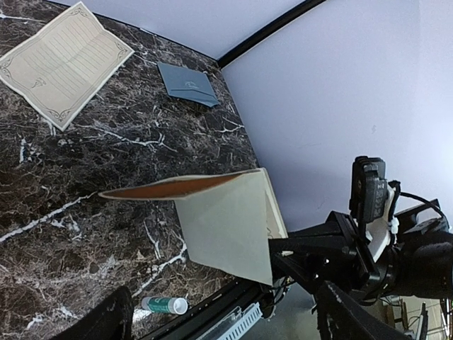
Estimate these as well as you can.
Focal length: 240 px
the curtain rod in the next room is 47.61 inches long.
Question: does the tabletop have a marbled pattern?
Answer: yes, it has a marbled pattern.

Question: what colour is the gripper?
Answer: the gripper is black.

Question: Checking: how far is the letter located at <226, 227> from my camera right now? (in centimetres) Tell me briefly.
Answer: Looks like 23.1 cm.

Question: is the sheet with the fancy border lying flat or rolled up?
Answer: it's lying flat.

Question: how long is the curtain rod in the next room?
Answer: 47.61 inches

